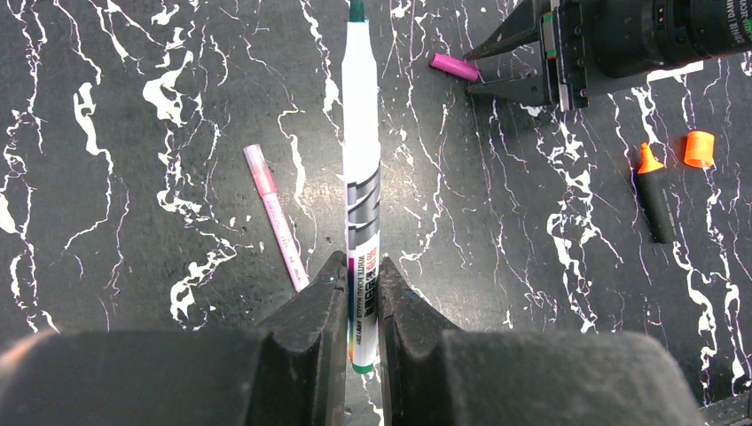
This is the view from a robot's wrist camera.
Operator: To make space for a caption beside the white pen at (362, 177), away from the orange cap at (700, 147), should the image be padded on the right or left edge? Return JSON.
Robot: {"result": "left"}
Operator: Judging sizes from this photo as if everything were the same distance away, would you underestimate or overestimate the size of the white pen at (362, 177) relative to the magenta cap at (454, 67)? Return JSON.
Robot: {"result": "overestimate"}
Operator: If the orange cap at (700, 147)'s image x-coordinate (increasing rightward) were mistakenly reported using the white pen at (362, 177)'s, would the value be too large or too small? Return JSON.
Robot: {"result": "too small"}
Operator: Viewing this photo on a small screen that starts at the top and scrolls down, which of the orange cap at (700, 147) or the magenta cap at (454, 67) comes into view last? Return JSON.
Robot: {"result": "the orange cap"}
